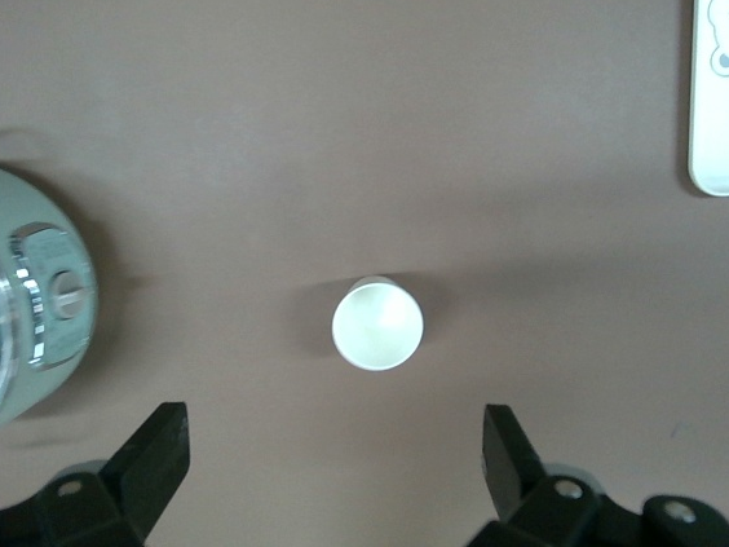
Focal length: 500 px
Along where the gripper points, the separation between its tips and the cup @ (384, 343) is 28.6 cm.
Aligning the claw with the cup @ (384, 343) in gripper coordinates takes 2.5 cm to the right and 5.4 cm down.
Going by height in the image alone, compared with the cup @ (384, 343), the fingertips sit lower.
